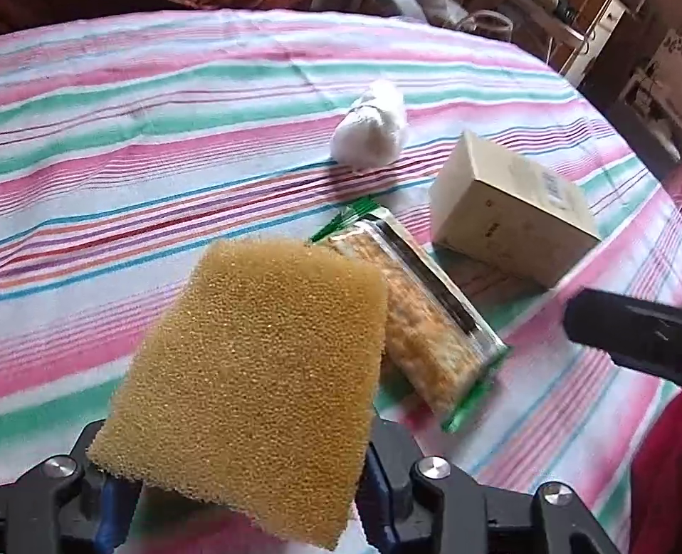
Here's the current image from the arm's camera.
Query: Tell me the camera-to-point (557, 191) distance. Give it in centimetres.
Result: 23.9 cm from the camera.
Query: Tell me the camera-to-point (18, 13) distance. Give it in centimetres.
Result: 26.5 cm from the camera.
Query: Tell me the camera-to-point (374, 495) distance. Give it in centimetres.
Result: 7.9 cm from the camera.
